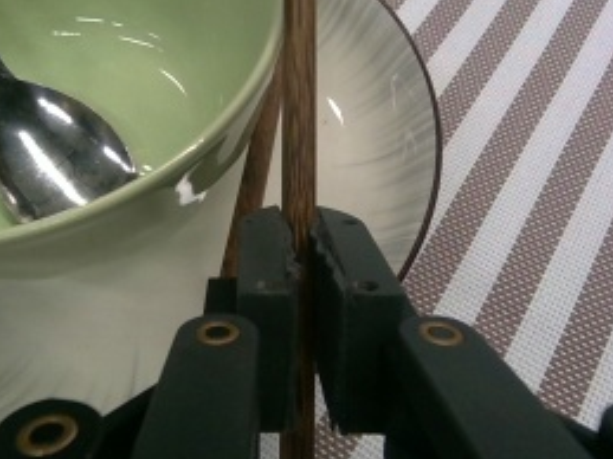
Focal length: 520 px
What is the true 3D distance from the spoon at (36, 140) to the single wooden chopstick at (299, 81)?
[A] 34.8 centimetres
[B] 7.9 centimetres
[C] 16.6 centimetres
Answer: [B]
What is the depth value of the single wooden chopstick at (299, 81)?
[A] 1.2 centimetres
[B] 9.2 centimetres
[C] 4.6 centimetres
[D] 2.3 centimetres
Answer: [B]
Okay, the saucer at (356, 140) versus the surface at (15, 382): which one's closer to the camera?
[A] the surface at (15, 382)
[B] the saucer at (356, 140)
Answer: [A]
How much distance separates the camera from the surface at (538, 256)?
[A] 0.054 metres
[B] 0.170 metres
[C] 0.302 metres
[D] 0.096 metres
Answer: [B]
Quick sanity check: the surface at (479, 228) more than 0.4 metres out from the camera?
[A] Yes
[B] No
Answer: [B]
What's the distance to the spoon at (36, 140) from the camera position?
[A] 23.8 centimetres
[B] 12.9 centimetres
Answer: [B]
